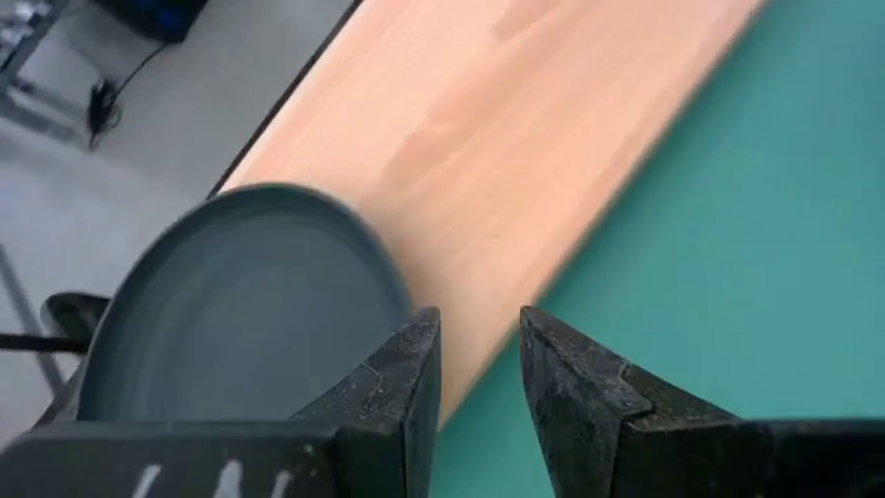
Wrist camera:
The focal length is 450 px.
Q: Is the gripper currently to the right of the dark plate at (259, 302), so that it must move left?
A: Yes
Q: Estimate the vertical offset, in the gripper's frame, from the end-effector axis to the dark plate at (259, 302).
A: 2.1 inches down
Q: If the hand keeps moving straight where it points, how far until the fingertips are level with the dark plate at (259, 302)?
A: 4.9 inches
